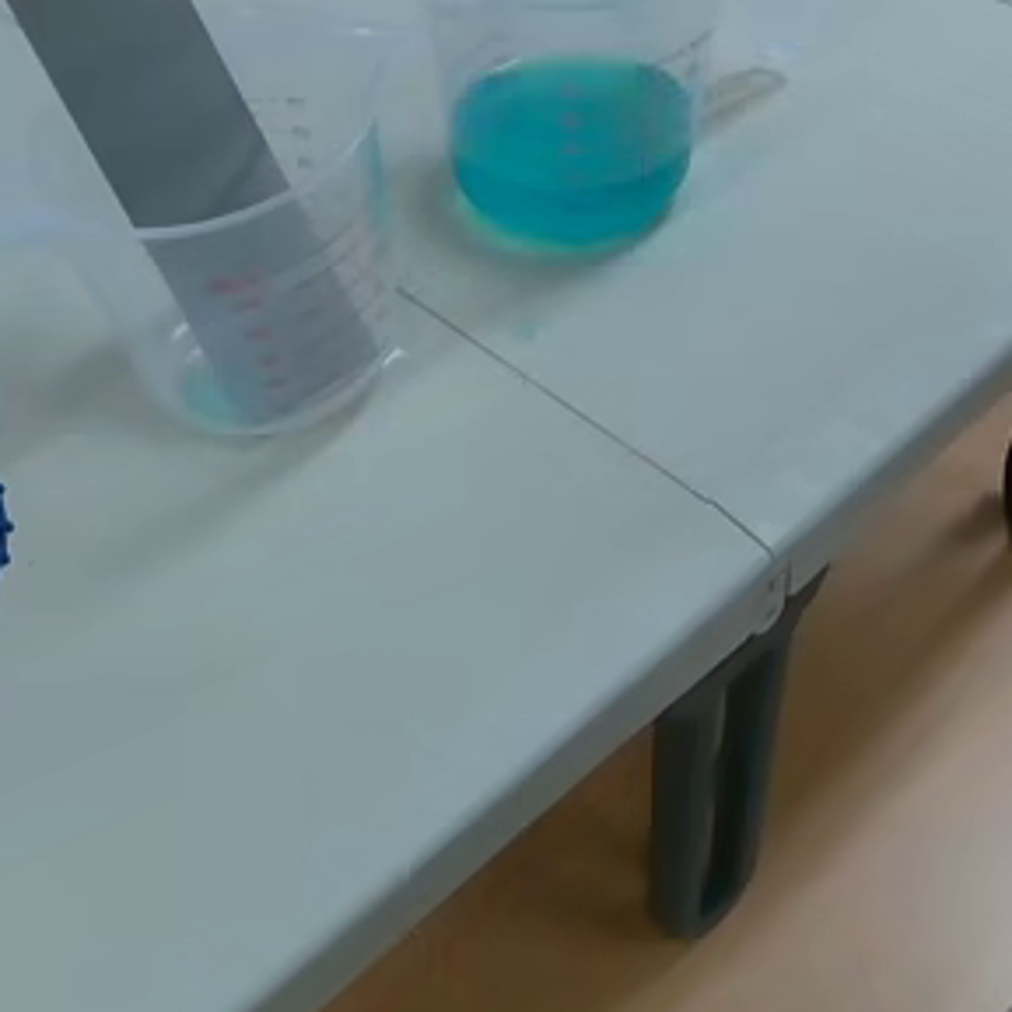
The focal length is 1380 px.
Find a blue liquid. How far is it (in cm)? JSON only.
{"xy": [569, 152], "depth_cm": 40.8}
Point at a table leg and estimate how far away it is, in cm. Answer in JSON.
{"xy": [716, 733], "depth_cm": 41.2}
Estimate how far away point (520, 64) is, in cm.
39.7
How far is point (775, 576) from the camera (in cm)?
35.1
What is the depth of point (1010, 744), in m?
0.550
